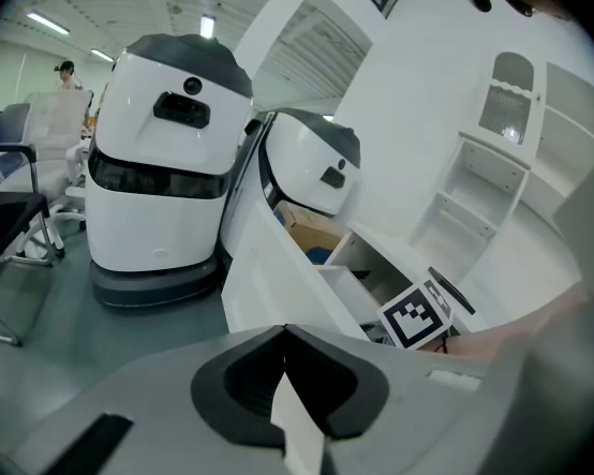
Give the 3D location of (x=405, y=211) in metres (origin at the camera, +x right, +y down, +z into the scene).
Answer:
(0.608, -0.145, 0.817)

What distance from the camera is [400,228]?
2.722ft

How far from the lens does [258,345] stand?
0.075 metres

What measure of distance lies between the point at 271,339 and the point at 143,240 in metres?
0.631

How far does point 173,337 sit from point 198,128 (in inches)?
32.31

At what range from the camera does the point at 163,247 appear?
19.86 inches

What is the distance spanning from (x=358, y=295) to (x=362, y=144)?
111.6cm

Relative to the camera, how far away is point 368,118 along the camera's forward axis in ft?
3.399

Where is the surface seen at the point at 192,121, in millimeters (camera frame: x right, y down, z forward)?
(-308, -354, 371)

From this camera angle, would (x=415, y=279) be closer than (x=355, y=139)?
Yes

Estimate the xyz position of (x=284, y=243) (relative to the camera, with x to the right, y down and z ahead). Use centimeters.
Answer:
(-1.2, 0.6, 16.1)

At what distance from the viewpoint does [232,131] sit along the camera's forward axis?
489 mm

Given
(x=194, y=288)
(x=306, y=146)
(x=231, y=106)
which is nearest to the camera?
(x=231, y=106)

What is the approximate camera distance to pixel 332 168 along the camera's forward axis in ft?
2.374

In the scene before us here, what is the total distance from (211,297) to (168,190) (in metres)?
0.600

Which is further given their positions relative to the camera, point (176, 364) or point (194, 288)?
point (194, 288)

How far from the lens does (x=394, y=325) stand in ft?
0.518

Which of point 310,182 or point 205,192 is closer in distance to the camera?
point 205,192

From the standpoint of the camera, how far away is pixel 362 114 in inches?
42.34

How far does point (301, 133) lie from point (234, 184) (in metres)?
0.458

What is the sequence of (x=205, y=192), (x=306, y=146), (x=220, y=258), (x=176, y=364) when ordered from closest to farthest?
(x=176, y=364)
(x=205, y=192)
(x=306, y=146)
(x=220, y=258)

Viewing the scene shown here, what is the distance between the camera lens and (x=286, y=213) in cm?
49.8

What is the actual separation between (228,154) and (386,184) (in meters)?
0.886
